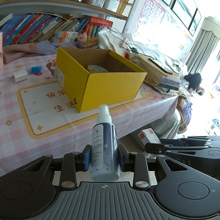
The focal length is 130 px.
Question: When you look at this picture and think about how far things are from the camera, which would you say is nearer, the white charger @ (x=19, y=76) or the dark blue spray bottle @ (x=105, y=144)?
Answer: dark blue spray bottle

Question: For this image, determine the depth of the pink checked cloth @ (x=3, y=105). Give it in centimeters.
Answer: 25.3

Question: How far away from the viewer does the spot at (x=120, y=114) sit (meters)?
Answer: 0.379

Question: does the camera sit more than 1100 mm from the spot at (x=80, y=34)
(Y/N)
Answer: N.

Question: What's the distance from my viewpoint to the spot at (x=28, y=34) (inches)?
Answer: 20.7

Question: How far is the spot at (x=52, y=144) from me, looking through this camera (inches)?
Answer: 9.6

